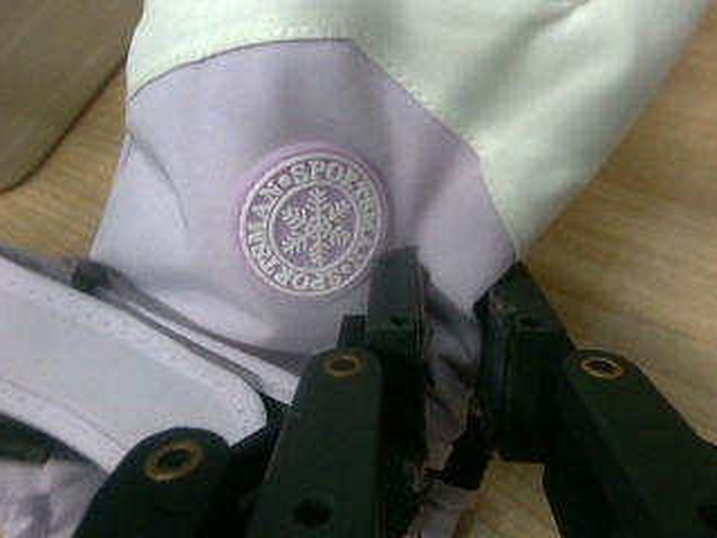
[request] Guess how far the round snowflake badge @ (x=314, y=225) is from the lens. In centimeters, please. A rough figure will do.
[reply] 9
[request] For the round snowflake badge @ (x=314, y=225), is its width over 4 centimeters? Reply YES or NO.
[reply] NO
